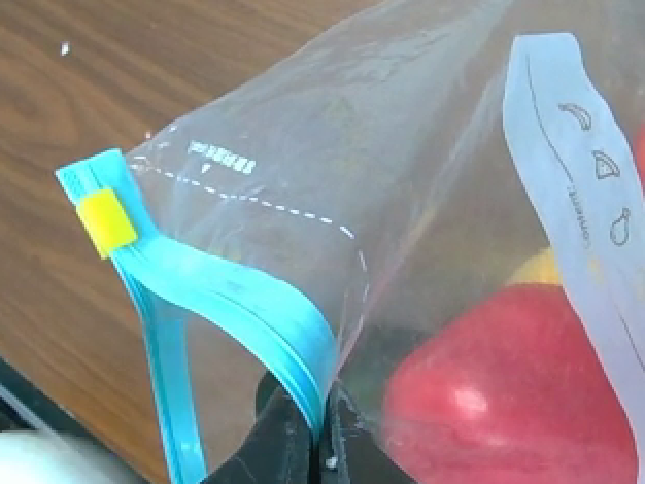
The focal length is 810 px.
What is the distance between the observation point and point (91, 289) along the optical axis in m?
0.509

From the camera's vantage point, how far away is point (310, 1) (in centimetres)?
41.1

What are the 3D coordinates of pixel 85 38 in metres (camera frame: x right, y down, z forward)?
(-0.143, -0.122, 0.497)

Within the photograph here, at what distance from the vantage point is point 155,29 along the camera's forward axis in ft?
1.530

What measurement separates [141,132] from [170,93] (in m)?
0.031

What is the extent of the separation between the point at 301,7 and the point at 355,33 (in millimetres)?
44

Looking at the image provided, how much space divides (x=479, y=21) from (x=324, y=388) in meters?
0.263

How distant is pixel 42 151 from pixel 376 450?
466 mm

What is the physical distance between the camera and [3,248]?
1.816 feet

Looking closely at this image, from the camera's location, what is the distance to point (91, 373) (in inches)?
20.23

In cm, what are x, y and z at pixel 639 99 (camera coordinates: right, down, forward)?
(12.4, -5.5, 32.0)

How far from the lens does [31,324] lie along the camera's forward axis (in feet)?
1.781

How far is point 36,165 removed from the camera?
0.528 m

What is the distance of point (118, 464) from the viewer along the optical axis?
501 mm

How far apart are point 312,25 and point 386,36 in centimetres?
5.4

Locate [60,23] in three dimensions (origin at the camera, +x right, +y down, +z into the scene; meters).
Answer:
(-0.161, -0.134, 0.508)

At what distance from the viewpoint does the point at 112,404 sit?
0.506m
